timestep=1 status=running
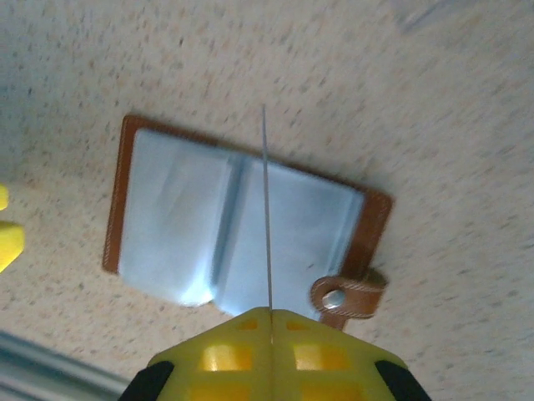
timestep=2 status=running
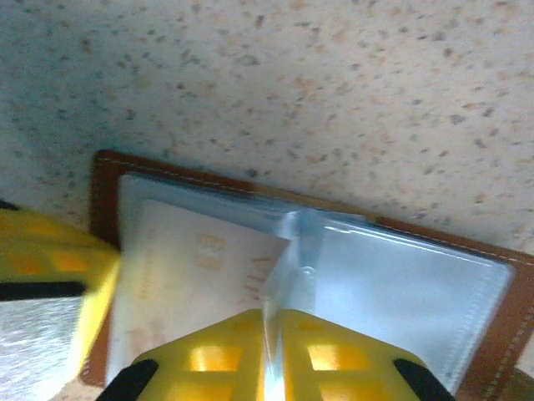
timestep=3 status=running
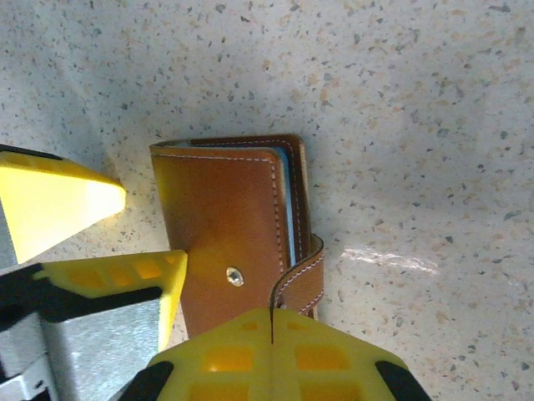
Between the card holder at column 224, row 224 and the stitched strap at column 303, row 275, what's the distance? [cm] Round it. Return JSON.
{"value_cm": 4}
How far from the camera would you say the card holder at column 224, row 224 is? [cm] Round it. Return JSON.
{"value_cm": 13}
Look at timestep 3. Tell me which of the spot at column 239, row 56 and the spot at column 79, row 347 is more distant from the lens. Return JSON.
{"value": "spot at column 239, row 56"}
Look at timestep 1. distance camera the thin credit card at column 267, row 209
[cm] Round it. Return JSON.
{"value_cm": 18}
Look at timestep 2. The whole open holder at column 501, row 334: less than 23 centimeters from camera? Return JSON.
{"value": true}
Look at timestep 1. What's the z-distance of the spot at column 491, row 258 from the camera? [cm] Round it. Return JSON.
{"value_cm": 18}
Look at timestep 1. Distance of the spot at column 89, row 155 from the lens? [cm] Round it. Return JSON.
{"value_cm": 20}
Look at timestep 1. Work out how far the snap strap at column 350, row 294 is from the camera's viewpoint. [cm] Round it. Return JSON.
{"value_cm": 16}
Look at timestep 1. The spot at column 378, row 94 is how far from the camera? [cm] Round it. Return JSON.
{"value_cm": 17}
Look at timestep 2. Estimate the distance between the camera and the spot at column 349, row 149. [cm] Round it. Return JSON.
{"value_cm": 11}
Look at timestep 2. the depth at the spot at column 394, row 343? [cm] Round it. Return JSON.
{"value_cm": 12}
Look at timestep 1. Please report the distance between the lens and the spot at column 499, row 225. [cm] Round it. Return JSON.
{"value_cm": 17}
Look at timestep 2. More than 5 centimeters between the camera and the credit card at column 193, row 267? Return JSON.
{"value": true}
